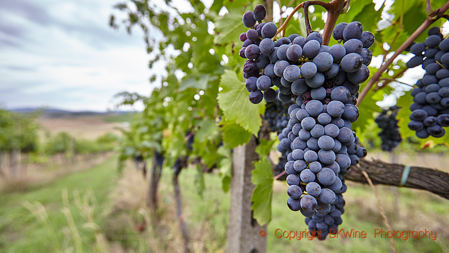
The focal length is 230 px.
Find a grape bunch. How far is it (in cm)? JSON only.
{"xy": [302, 61], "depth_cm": 21.3}
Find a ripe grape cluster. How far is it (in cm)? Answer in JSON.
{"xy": [312, 108], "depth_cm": 20.5}
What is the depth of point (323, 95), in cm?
20.4
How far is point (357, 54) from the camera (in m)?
0.186
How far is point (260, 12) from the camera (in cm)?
23.3
